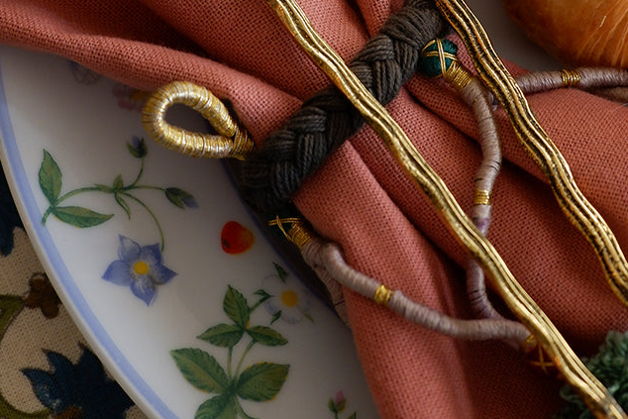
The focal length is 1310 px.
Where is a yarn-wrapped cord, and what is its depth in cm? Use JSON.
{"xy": [335, 109], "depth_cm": 19.2}
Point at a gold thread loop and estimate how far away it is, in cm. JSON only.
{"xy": [194, 139], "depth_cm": 19.0}
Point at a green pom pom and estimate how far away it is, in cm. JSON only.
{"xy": [625, 387], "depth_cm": 17.8}
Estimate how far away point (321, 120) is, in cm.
19.0
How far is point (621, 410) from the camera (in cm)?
17.6
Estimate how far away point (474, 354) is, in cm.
19.1
